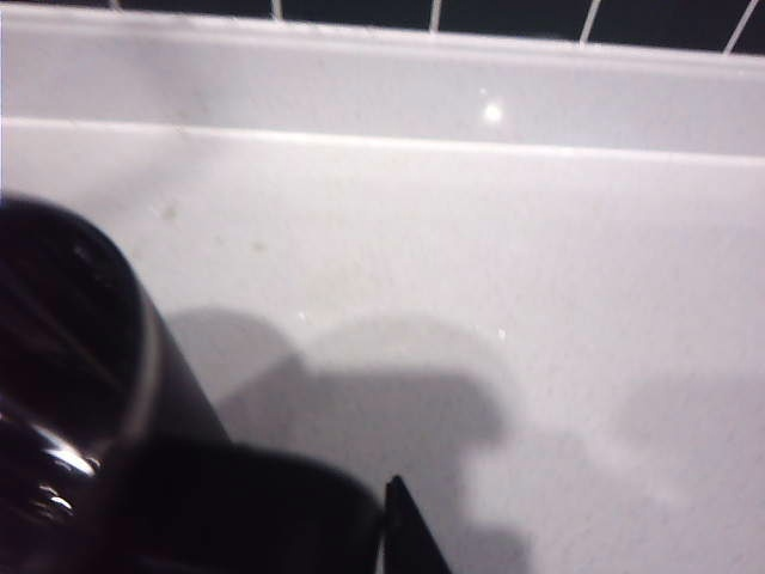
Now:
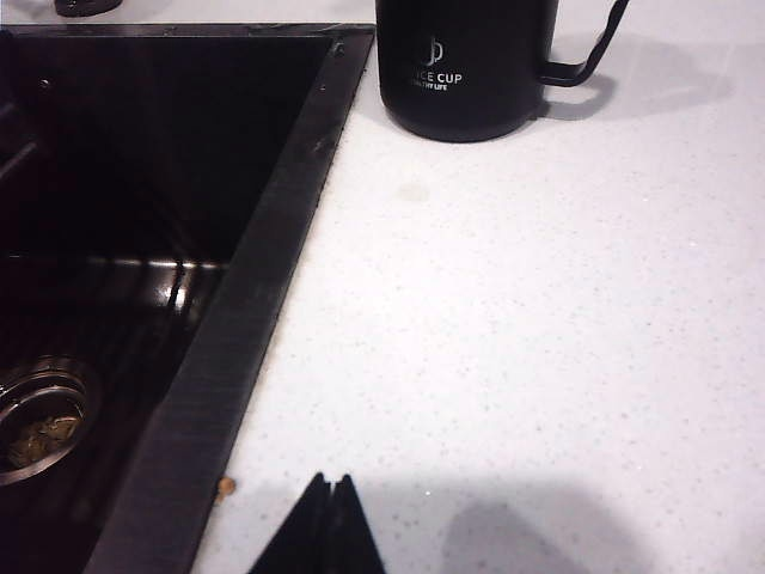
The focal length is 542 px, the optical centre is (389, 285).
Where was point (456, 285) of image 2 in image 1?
out of view
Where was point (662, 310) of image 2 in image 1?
out of view
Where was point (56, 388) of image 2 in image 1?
out of view
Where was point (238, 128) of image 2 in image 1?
out of view
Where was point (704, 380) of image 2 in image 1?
out of view
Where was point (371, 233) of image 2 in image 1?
out of view
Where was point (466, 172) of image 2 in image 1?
out of view
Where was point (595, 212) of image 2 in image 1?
out of view
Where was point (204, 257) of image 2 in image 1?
out of view
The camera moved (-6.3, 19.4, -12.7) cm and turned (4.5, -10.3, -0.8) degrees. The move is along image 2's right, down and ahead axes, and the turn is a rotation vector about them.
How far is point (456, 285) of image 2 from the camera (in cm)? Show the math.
Same point in image 1: out of view, so can't triangulate
Depth ≈ 19.8 cm
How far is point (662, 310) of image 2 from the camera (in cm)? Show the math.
Same point in image 1: out of view, so can't triangulate
Depth ≈ 18.4 cm
